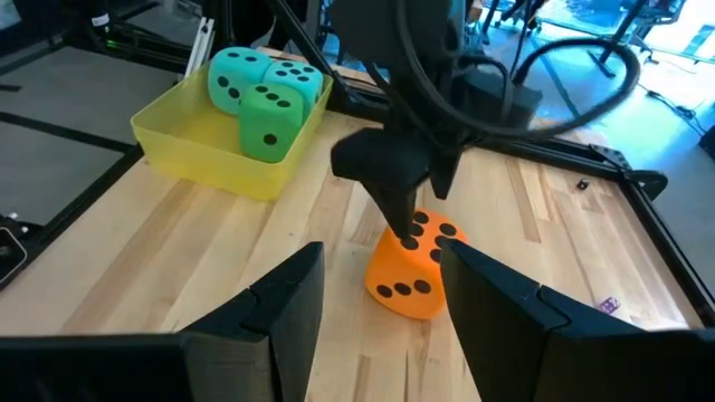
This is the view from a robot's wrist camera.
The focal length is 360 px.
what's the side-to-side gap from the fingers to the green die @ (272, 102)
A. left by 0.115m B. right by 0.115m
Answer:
A. left by 0.115m
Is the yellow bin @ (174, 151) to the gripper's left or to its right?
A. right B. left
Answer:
B. left
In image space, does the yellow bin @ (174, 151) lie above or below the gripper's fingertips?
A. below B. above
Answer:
B. above
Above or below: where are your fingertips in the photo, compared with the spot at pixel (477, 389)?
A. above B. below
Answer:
A. above
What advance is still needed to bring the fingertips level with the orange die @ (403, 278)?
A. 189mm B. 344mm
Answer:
A. 189mm
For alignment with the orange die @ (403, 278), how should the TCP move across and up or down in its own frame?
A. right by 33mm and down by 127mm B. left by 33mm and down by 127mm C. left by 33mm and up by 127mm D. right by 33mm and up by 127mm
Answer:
A. right by 33mm and down by 127mm
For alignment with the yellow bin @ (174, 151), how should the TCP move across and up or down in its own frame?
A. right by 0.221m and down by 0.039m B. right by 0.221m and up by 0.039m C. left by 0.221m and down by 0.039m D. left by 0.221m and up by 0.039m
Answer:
C. left by 0.221m and down by 0.039m
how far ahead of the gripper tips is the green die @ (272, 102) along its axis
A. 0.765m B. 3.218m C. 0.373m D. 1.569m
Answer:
C. 0.373m
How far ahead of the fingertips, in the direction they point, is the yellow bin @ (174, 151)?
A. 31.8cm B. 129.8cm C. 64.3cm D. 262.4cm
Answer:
A. 31.8cm
